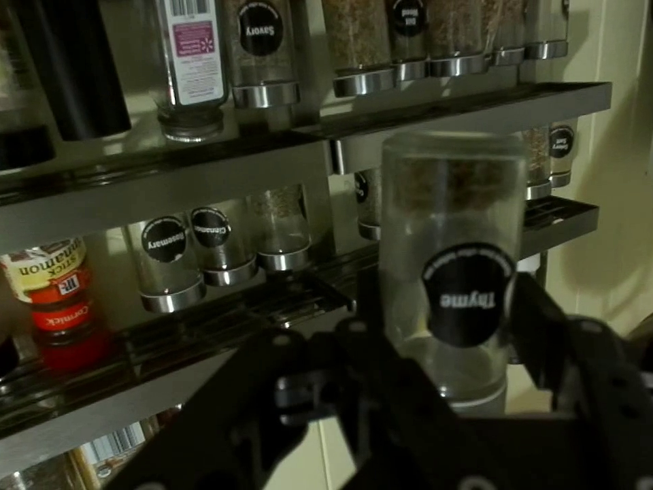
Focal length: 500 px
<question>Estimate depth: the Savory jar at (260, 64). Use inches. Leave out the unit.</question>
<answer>14.6</answer>
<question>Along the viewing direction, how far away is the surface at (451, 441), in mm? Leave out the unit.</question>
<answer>77</answer>
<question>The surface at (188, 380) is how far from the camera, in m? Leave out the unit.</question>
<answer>0.383</answer>
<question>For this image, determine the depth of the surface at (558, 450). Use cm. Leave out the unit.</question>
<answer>8.5</answer>
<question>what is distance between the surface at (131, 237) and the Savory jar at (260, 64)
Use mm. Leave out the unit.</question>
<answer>166</answer>
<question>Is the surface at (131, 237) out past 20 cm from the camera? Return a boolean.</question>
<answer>True</answer>
